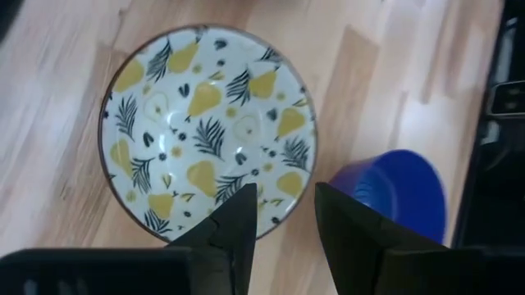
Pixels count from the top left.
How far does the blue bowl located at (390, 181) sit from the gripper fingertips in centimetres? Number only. 20.0
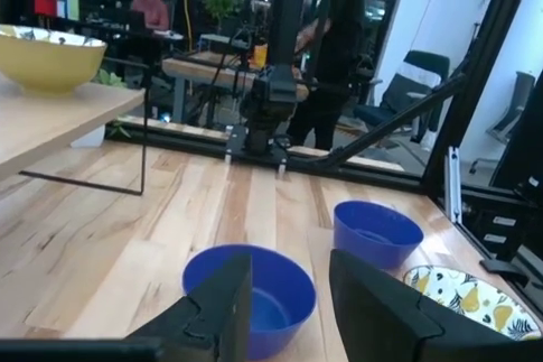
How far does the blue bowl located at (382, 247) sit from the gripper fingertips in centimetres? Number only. 37.2
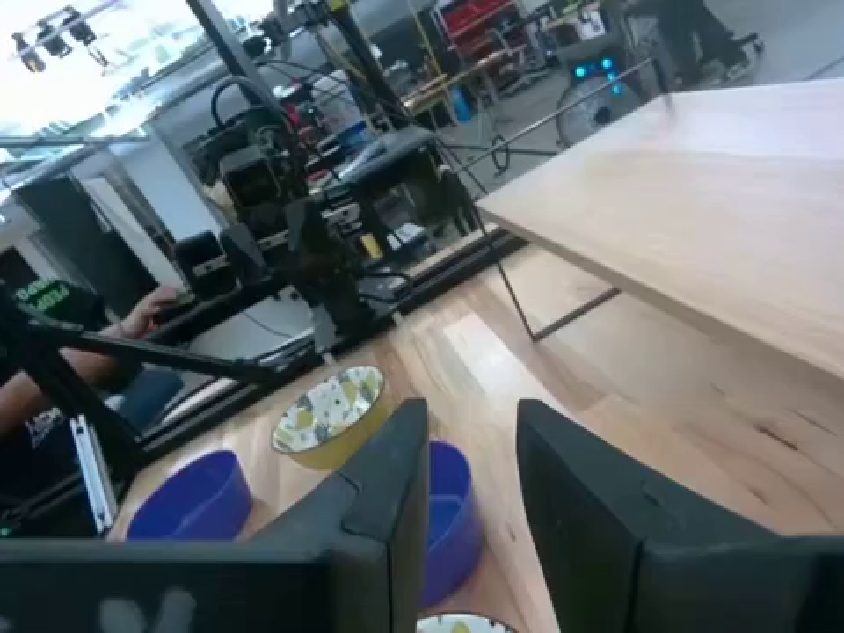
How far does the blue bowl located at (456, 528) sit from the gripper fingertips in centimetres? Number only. 23.9
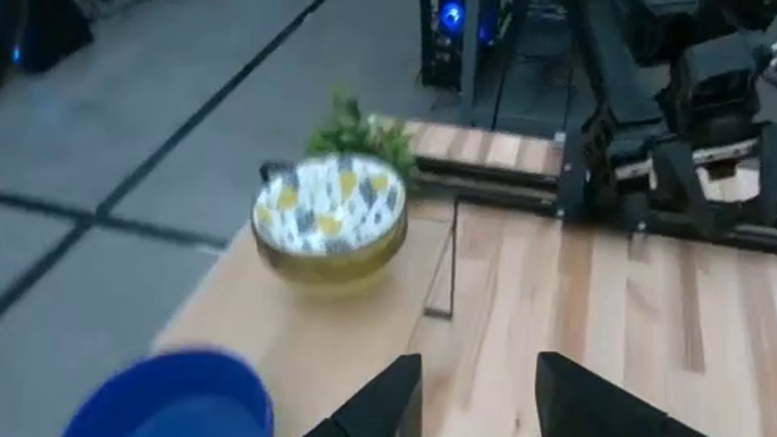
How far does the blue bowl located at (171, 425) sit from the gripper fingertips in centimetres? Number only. 33.8
